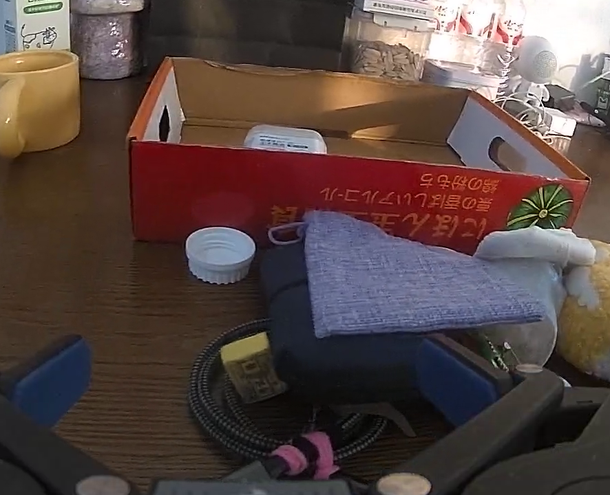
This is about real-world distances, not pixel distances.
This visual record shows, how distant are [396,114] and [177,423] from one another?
0.420 metres

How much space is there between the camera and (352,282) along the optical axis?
0.228m

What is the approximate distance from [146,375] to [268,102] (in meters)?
0.348

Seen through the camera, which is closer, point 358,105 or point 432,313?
point 432,313

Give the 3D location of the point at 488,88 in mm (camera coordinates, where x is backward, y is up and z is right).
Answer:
(-696, 228, 273)

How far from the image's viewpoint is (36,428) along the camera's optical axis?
70 mm

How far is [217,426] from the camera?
0.672 ft

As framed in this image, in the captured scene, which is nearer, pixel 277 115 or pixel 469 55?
pixel 277 115

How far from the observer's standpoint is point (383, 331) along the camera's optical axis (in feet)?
0.642

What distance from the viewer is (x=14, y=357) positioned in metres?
0.223

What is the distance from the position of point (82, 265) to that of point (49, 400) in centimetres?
20.9

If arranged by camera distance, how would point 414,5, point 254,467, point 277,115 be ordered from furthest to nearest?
point 414,5 > point 277,115 > point 254,467

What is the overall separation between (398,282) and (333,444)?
0.260ft

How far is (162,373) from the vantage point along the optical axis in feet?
0.775

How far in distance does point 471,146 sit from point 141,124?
0.348 meters

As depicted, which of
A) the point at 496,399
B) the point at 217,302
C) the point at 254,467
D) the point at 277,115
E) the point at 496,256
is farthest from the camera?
the point at 277,115

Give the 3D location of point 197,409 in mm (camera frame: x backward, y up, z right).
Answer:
(-212, -71, -45)

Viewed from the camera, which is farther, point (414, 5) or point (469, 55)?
point (469, 55)

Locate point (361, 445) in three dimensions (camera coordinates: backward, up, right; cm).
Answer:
(-20.3, -8.2, 2.4)

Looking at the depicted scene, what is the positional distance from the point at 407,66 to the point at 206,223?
1.547 ft

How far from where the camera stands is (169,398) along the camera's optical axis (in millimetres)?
224

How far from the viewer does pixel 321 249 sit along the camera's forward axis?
267 mm

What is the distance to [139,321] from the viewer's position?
26.4cm
